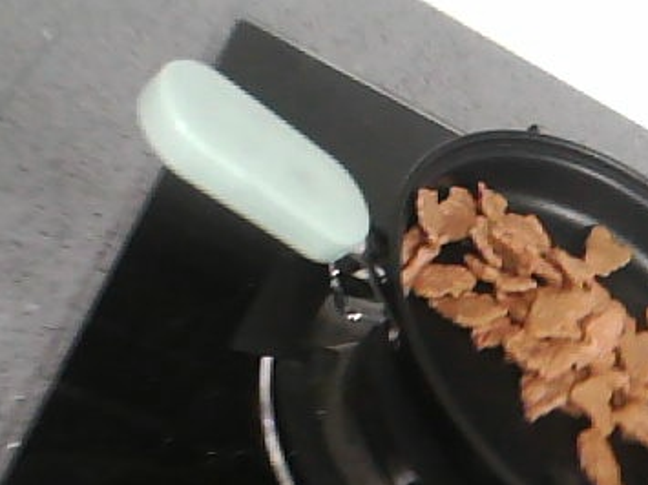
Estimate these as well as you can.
- What's the distance from my viewpoint to the pale green handle, in cm? Reply in plain English.
- The pale green handle is at a depth of 20.3 cm.
- Whats the length of the pale green handle
(in cm) Reply in plain English.
- The estimated length of the pale green handle is 6.5 cm.
